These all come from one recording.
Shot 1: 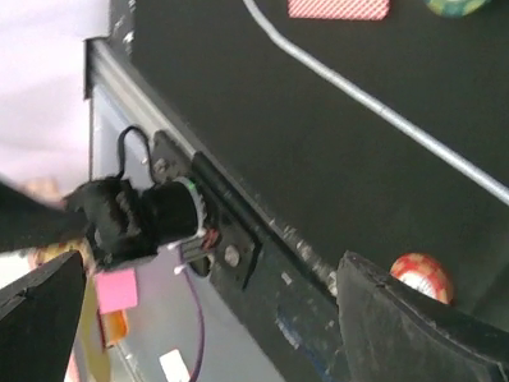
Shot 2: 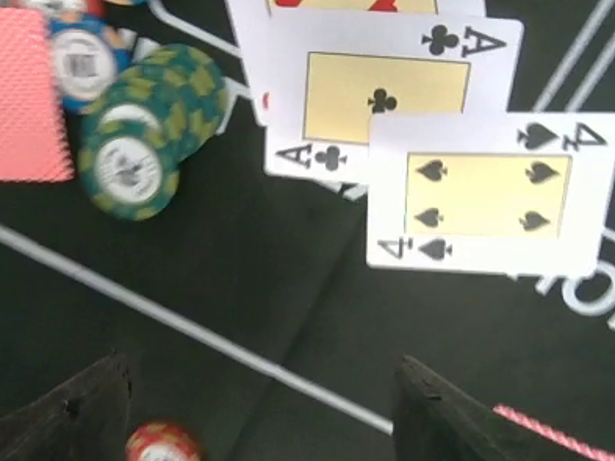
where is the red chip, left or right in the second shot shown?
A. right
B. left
B.
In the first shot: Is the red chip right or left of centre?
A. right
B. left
A.
